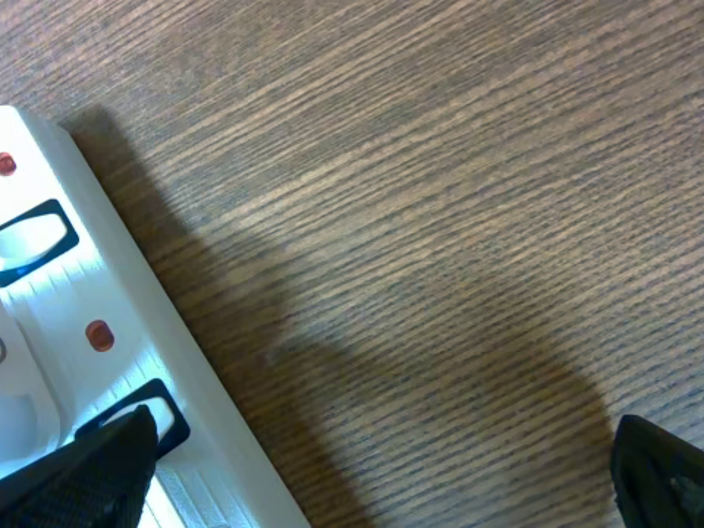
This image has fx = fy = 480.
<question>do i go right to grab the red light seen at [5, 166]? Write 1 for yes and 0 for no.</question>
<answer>0</answer>
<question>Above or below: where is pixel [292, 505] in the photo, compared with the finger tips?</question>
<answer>In the photo, pixel [292, 505] is below the finger tips.</answer>
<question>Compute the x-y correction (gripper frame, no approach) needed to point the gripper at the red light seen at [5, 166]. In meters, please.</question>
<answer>It's 0.095 meters to the left and 0.044 meters up.</answer>
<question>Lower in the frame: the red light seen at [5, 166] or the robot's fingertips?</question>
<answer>The robot's fingertips are lower in the frame.</answer>
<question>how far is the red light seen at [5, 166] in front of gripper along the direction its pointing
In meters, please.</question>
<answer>That'd be 0.045 meters.</answer>
